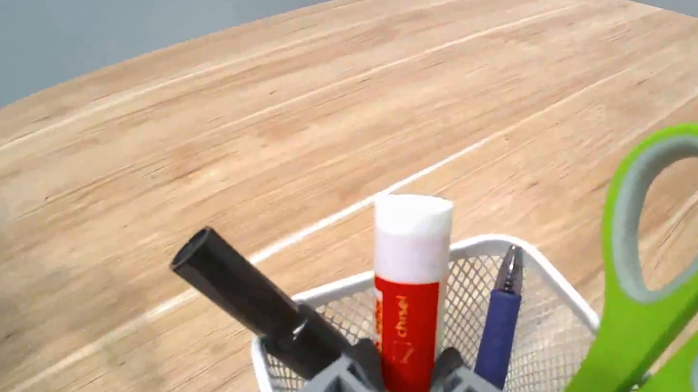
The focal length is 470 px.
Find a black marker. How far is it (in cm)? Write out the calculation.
Pixel: (252, 294)
Edges: (243, 325), (276, 285)
Apparent size = sqrt((276 - 243)**2 + (325 - 285)**2) = 52 px
Actual size ~ 1.4 cm
Depth = focal length * actual size / apparent size = 470 * 1.4 / 52 = 12.7 cm
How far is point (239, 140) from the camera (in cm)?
43.8
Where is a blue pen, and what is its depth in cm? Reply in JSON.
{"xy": [500, 320], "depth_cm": 15.7}
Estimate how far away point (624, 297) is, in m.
0.12
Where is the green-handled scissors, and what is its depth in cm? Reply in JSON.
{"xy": [624, 356], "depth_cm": 11.6}
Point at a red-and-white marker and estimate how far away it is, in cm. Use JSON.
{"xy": [409, 320], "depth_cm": 10.2}
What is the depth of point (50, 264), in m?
0.32
